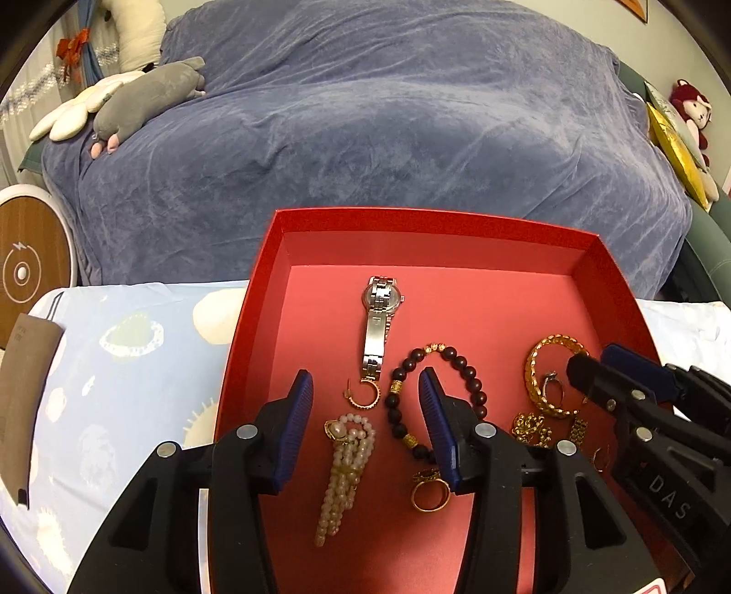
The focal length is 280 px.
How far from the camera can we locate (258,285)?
139 millimetres

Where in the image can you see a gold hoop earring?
(363, 396)

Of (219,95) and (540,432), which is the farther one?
(219,95)

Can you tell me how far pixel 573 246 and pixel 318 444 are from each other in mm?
223

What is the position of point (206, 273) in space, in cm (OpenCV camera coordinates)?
(-42.9, -9.2, 67.0)

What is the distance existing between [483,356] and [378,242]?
0.321ft

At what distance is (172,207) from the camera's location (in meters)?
0.538

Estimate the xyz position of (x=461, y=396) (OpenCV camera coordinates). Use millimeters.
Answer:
(53, 50, 147)

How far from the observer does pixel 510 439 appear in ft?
0.226

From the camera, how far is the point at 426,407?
4.03 inches

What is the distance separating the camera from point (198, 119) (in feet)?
1.517

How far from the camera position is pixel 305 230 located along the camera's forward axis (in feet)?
0.568

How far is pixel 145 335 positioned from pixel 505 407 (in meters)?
0.247

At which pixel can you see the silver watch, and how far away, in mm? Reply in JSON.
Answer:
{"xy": [379, 325], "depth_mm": 160}

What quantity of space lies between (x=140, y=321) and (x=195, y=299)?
55mm

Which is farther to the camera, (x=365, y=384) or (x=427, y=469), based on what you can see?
(x=365, y=384)

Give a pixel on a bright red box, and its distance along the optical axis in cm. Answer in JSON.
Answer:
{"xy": [256, 320], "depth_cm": 13.5}

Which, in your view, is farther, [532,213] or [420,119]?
[532,213]

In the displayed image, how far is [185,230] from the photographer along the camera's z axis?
23.00 inches

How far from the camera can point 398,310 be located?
18.0cm
